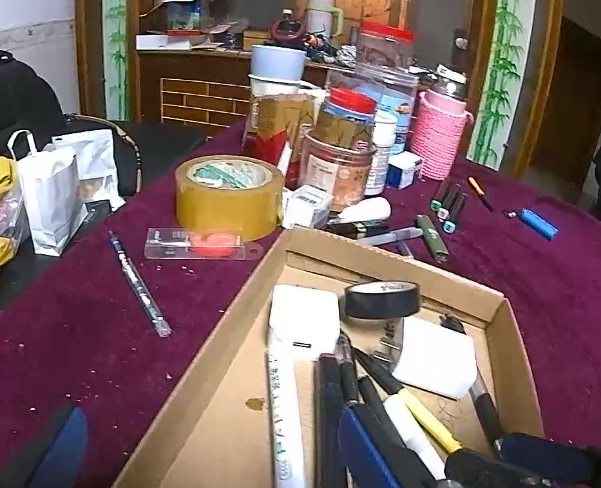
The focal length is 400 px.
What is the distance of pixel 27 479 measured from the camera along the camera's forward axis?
0.186 ft

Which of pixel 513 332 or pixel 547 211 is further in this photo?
pixel 547 211

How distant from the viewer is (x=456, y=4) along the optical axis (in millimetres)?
1187

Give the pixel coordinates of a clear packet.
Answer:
[194, 243]

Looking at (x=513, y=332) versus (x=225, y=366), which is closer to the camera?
(x=225, y=366)

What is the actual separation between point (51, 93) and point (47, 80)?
0.33m

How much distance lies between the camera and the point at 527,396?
0.22 m

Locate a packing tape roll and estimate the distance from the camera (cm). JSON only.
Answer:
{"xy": [227, 194], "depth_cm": 34.8}

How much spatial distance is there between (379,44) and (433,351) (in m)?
0.45

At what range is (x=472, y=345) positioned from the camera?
0.844ft

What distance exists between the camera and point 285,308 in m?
0.26

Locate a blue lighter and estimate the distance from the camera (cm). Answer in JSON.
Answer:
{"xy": [539, 223], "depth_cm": 57.4}

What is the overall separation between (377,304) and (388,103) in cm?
37.7

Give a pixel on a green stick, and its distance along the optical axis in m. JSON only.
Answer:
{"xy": [433, 239], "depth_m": 0.434}

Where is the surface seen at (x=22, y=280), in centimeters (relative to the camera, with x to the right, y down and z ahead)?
(-58.5, 6.2, 69.1)

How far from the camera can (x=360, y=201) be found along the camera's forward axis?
45.7 cm

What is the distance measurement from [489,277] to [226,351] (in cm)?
31.6

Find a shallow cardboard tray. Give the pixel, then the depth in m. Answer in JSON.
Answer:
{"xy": [191, 384], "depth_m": 0.185}

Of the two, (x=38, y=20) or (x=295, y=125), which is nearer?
(x=295, y=125)

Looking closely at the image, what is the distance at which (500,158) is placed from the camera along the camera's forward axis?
4.713 feet

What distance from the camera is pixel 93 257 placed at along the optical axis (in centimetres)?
30.9

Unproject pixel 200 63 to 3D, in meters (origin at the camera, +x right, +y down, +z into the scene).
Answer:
(-0.318, -0.650, 1.271)

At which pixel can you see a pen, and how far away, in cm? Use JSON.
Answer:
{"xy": [140, 284], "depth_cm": 28.3}
